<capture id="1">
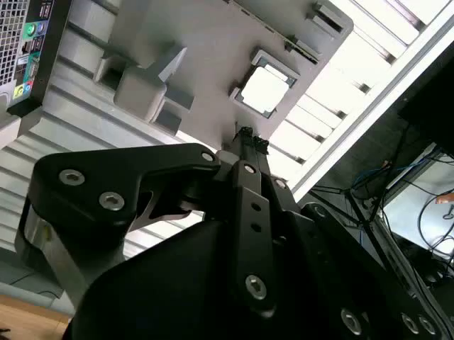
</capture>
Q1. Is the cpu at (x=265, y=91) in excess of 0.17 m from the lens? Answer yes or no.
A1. Yes

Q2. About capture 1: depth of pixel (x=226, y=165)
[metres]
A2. Looks like 0.129 m.

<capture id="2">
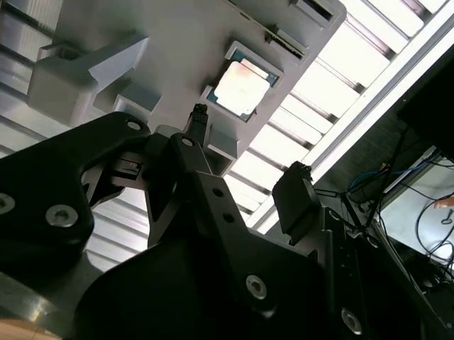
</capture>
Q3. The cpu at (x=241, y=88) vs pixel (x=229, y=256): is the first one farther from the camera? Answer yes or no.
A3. Yes

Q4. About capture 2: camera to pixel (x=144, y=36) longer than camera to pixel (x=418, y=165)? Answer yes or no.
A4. No

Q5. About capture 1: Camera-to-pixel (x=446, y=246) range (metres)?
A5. That's 1.486 m.

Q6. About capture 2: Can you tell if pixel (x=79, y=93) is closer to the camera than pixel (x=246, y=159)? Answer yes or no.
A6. Yes

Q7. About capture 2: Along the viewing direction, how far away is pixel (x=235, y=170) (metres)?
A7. Pixel (x=235, y=170) sits about 0.346 m away.

